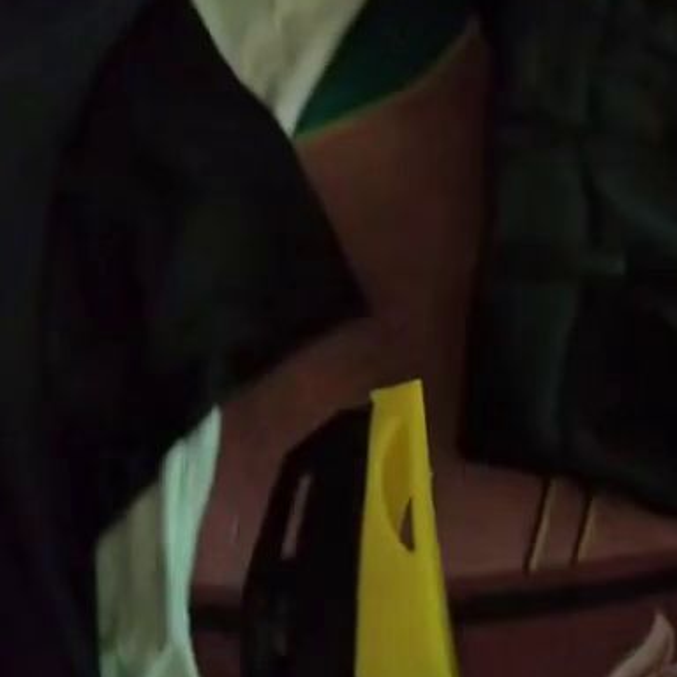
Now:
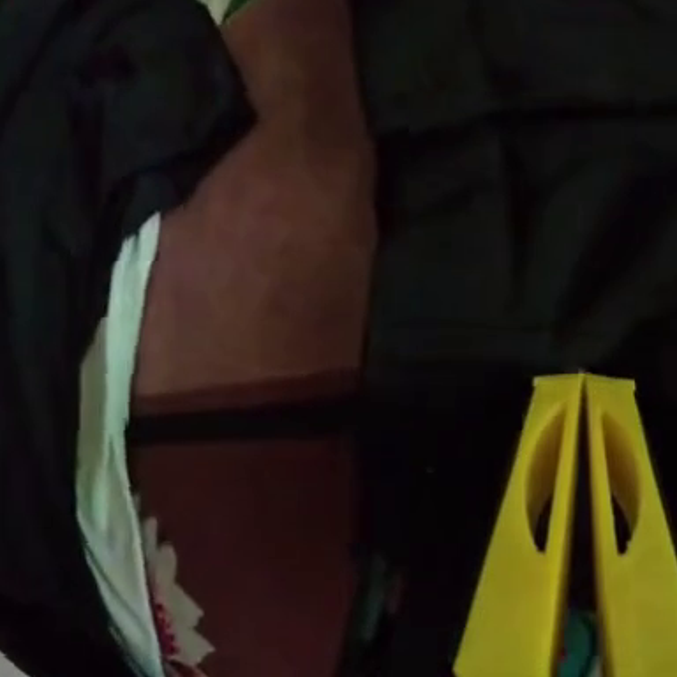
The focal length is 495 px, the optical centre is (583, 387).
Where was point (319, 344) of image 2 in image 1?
[460, 556]
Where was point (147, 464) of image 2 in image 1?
[219, 661]
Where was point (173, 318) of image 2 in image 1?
[256, 517]
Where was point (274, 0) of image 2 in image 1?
[368, 134]
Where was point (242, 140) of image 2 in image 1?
[345, 323]
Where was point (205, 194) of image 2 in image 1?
[293, 379]
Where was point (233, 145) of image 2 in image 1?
[333, 327]
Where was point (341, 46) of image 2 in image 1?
[470, 239]
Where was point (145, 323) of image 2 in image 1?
[208, 516]
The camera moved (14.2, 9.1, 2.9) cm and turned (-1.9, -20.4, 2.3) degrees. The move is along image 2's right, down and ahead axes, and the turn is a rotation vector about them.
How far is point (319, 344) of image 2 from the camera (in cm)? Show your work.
In image 1: (460, 556)
Lens distortion: too large to triangulate
Depth ≈ 19.9 cm
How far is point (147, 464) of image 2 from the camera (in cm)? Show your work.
In image 1: (219, 661)
Lens distortion: too large to triangulate
Depth ≈ 20.8 cm
